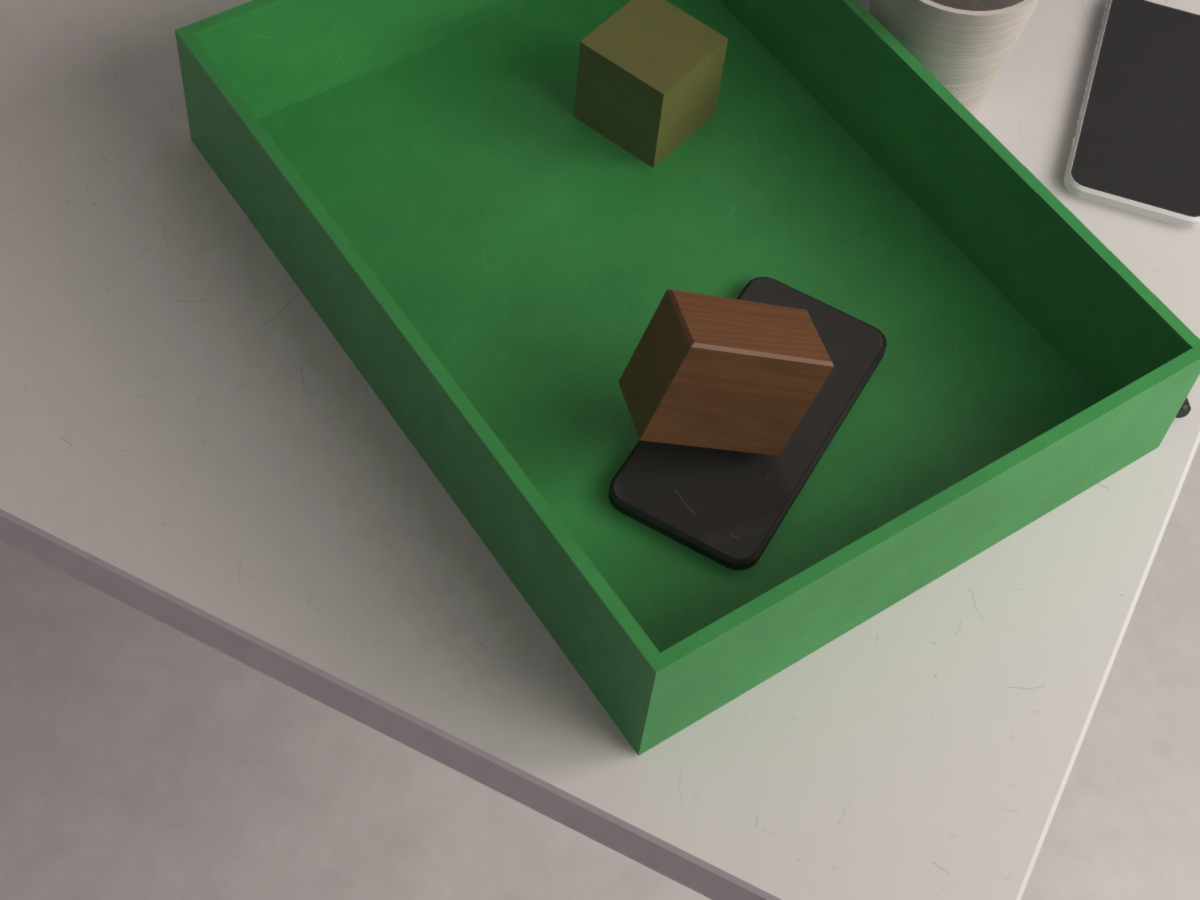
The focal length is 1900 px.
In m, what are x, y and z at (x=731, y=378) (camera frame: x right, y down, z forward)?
(0.056, -0.031, 0.813)

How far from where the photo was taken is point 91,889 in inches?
56.53

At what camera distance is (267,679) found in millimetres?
1545

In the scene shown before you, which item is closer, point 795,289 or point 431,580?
point 431,580

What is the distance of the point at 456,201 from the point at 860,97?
21.3 centimetres

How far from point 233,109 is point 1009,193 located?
0.365 metres

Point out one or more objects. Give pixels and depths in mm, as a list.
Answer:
- cube (649, 78): 932 mm

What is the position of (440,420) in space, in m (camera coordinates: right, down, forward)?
(-0.069, -0.013, 0.817)

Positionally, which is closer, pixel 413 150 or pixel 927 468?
pixel 927 468

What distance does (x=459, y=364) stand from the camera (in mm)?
891

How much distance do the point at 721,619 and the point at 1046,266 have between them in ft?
0.900

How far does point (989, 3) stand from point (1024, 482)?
0.300 m

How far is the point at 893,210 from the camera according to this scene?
96.6cm

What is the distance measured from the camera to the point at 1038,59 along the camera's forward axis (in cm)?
104.0

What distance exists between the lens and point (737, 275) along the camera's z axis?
934 millimetres

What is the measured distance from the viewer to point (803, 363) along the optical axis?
2.682 feet

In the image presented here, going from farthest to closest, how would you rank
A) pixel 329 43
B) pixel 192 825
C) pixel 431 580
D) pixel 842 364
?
pixel 192 825, pixel 329 43, pixel 842 364, pixel 431 580

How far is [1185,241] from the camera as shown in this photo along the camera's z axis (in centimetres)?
97.3
